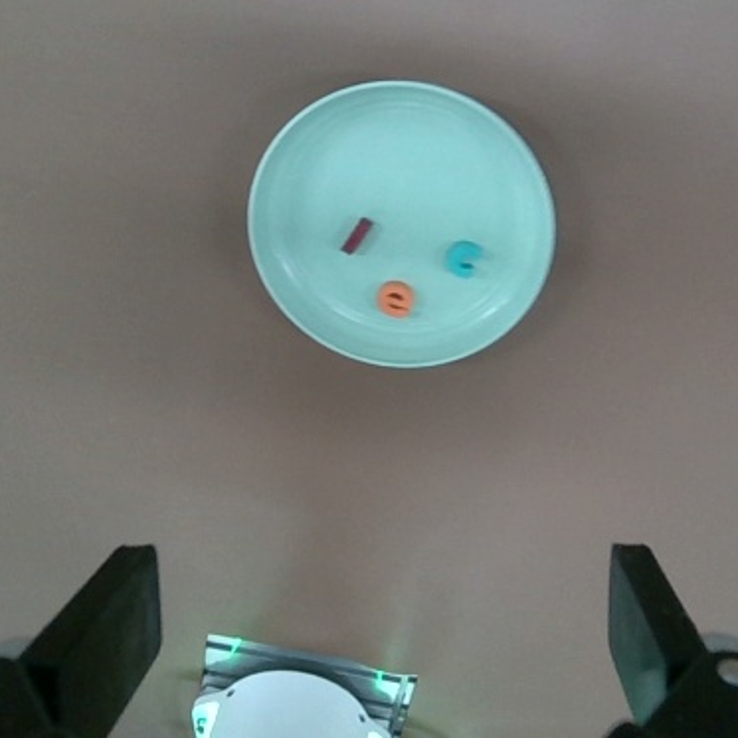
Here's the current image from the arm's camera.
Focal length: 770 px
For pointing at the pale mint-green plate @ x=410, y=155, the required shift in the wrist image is up.
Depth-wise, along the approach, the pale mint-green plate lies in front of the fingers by 34 cm.
